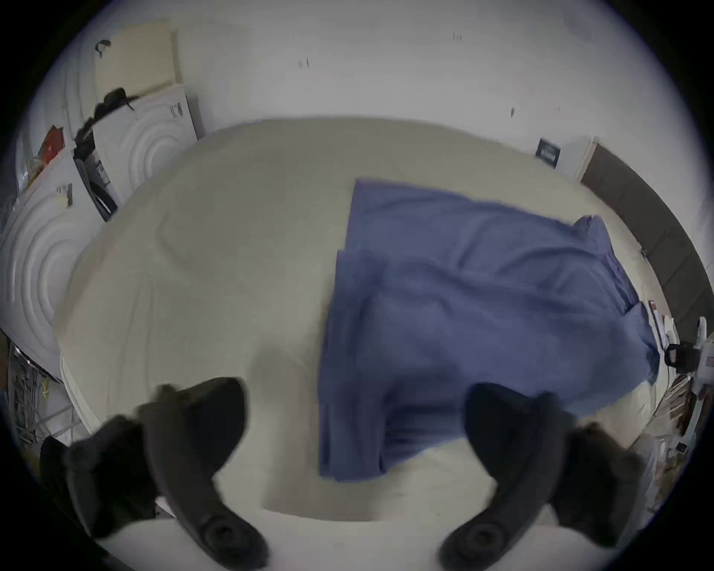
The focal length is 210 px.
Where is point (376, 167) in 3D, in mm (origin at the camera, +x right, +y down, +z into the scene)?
(35, -217, 344)

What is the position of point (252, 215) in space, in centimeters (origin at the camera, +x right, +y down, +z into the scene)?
(-14.7, -10.0, 26.1)

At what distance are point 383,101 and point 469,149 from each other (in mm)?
502

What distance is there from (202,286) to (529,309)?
36.8 centimetres

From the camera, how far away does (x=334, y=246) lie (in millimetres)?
227

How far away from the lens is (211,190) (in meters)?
0.32

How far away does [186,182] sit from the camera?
0.35 m

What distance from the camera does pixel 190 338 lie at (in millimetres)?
165

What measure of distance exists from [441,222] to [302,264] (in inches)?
7.12

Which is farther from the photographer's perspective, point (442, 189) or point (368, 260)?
point (442, 189)

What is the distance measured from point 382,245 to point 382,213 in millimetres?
56

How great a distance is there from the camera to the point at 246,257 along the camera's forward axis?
0.22 meters

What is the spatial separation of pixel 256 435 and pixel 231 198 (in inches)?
13.26

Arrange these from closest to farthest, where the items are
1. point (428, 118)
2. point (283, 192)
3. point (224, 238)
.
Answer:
1. point (224, 238)
2. point (283, 192)
3. point (428, 118)

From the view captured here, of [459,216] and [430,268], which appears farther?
[459,216]

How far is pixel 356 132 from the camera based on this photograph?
504 mm

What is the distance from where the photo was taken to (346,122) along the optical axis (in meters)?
0.62

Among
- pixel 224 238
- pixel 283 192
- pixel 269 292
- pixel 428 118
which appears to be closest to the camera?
pixel 269 292

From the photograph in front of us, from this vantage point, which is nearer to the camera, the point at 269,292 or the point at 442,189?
the point at 269,292

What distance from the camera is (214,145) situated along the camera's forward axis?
526 millimetres

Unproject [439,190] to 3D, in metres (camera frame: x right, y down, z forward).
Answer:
(0.129, -0.152, 0.295)

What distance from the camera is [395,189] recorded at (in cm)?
28.9

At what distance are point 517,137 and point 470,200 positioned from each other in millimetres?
962
